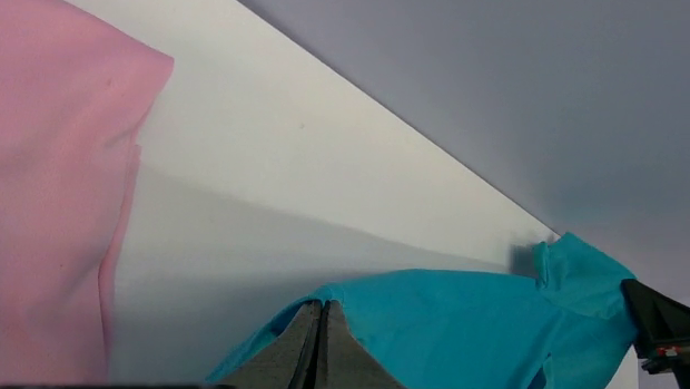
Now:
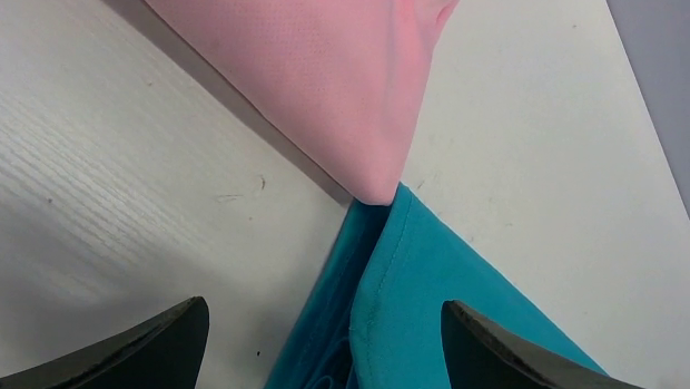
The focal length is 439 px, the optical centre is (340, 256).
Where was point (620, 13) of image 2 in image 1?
[353, 76]
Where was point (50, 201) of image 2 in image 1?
out of view
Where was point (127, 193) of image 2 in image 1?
out of view
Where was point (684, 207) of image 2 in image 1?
[502, 194]
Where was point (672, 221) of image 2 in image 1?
[491, 217]
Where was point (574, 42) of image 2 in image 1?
[309, 140]
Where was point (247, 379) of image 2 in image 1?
out of view
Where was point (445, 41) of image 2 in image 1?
[132, 266]
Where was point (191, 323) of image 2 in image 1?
on the gripper
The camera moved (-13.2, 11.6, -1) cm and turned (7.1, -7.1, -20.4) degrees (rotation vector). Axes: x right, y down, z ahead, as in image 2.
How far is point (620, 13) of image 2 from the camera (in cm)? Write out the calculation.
Match in image 1: (353, 76)
Lens distortion: small
Without the rotation = (353, 76) rotated by (-7.1, 7.1, 20.4) degrees = (457, 158)
Shift in x = 457 − 620 = -163 px
Pixels from centre = 457 − 340 = 117 px
Depth = (focal length × move right − pixels from centre × move ahead) / shift = (439 × (-13.2) − 117 × (-1)) / (-163) = (-5794.8 − (-117)) / (-163) = -5677.8 / (-163) = 34.8 cm
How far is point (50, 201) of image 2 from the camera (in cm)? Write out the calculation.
Match in image 1: out of view, so can't triangulate
Depth ≈ 13.5 cm
